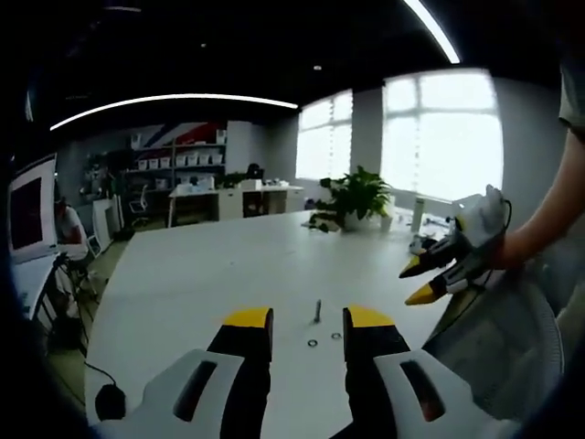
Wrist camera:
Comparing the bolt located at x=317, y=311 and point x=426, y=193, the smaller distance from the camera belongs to the bolt located at x=317, y=311.
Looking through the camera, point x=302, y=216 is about 1.4 m away.
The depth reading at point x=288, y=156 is 4.8 m.
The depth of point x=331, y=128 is 3.5 m.
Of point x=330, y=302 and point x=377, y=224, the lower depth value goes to point x=330, y=302.
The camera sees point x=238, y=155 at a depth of 5.1 m.
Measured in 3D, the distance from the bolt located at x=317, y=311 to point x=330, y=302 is 0.1 m.
